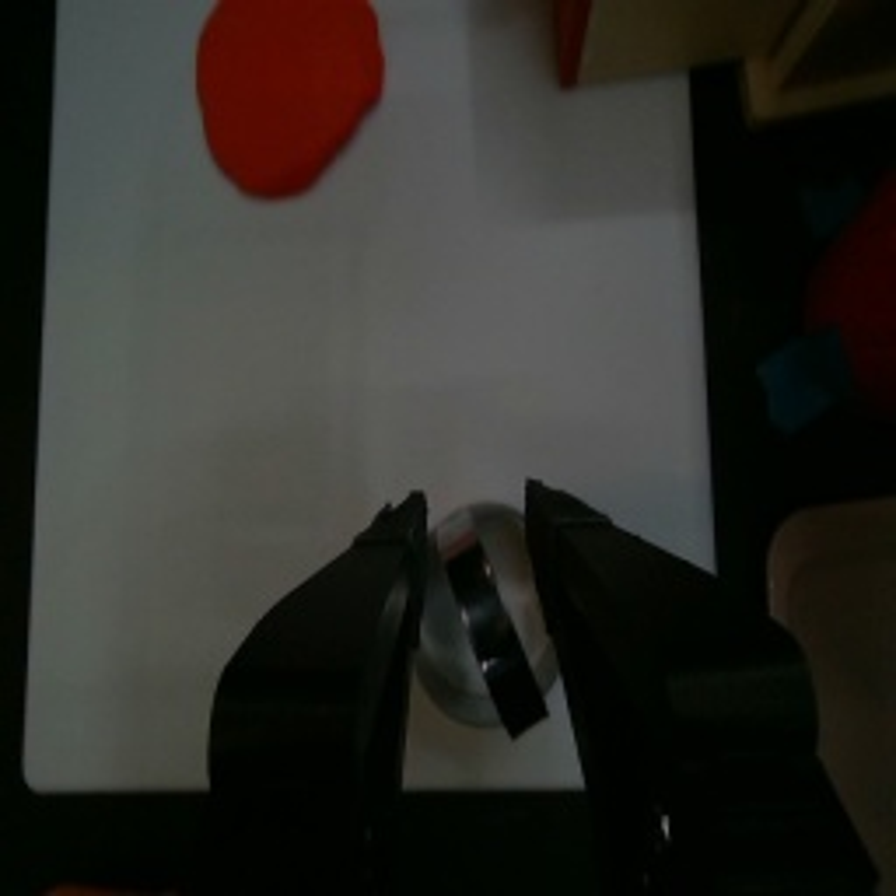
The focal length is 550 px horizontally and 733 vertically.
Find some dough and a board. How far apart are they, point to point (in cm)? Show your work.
Dough: at (292, 89), depth ≈ 23.0 cm
Board: at (211, 460), depth ≈ 22.6 cm
Offset across the image ≈ 12.2 cm
Depth offset = 23.0 − 22.6 = 0.4 cm
Distance = √(offset across the image² + depth offset²) = √(12.2² + 0.4²) = 12.2 cm
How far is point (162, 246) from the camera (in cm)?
23.3
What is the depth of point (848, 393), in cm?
21.3
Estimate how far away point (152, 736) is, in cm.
21.8
